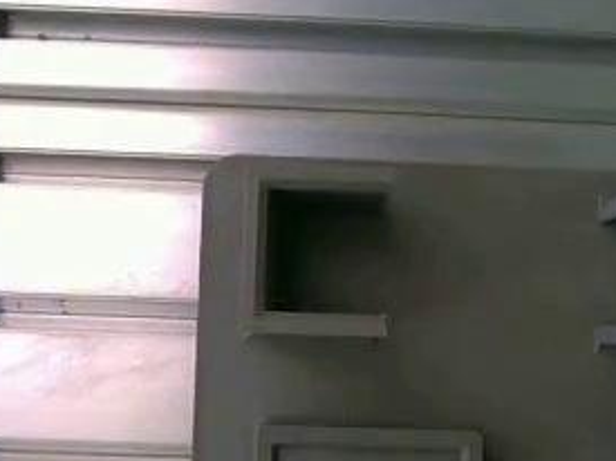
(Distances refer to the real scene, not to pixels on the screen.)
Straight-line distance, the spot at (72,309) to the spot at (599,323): 14.4cm.
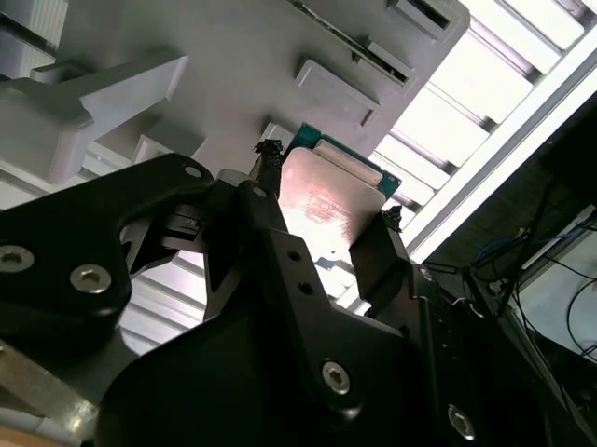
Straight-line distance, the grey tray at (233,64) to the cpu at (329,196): 14.6cm.
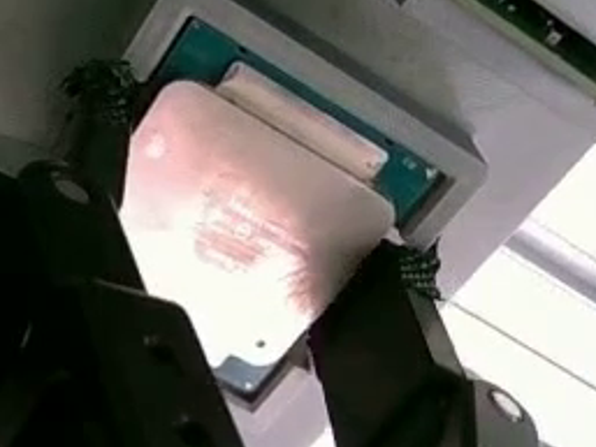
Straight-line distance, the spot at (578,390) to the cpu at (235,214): 9.4cm.
